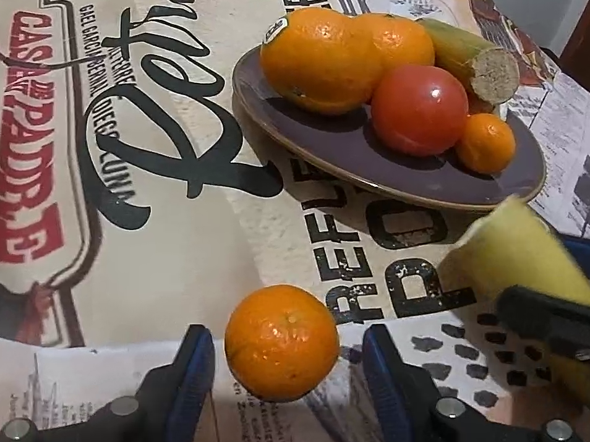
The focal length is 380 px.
A time-of-flight sensor at the camera times light round trips. Which gives the longer round trip: the loose mandarin at <281, 343> or the small mandarin at <487, 142>?
A) the loose mandarin
B) the small mandarin
Answer: B
From the camera, which is not to the right of the other, the red tomato at <420, 108> or the loose mandarin at <281, 343>?
A) the loose mandarin
B) the red tomato
Answer: A
If a plate must go to the left of both the loose mandarin at <281, 343> and the red tomato at <420, 108> in the image, which one must it go beside, the red tomato at <420, 108> or the loose mandarin at <281, 343>?
A) the loose mandarin
B) the red tomato
Answer: A
Of the statements the loose mandarin at <281, 343> is nearer or the red tomato at <420, 108> is nearer, regarding closeness to the lens, which one holds?
A) the loose mandarin is nearer
B) the red tomato is nearer
Answer: A
